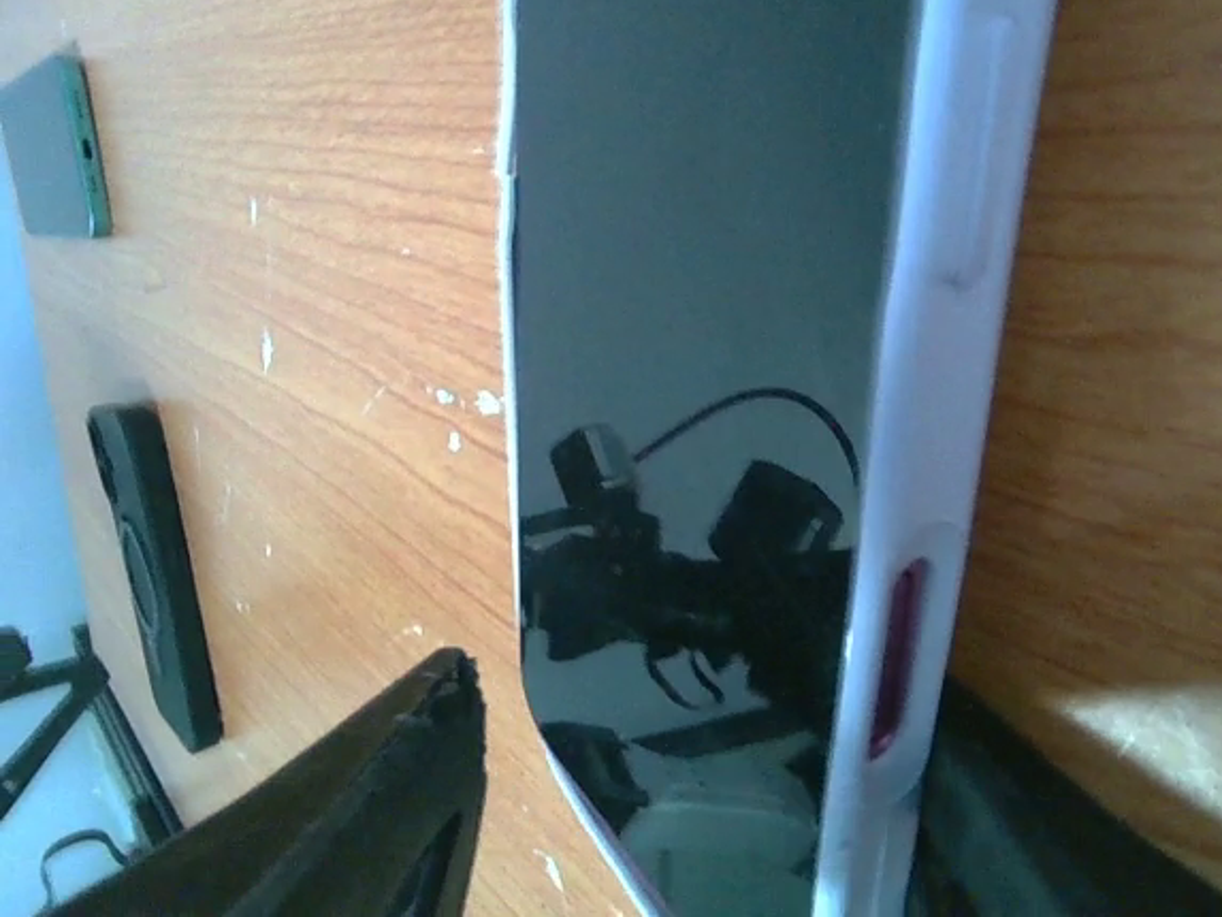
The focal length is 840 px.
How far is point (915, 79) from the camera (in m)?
0.065
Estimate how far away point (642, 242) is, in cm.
9.4
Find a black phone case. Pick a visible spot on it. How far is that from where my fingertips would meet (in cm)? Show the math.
Where the fingertips would meet: at (694, 685), depth: about 9.6 cm
Black phone case: at (124, 431), depth: about 32.8 cm
Ahead = object depth - fingertip depth = 32.8 - 9.6 = 23.2 cm
Right of the fingertips: about -22.3 cm
Down from the fingertips: about -2.0 cm
Total distance = sqrt(ahead^2 + right^2 + down^2) = sqrt(23.2^2 + (-22.3)^2 + (-2.0)^2) = 32.2 cm
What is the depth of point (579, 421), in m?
0.107
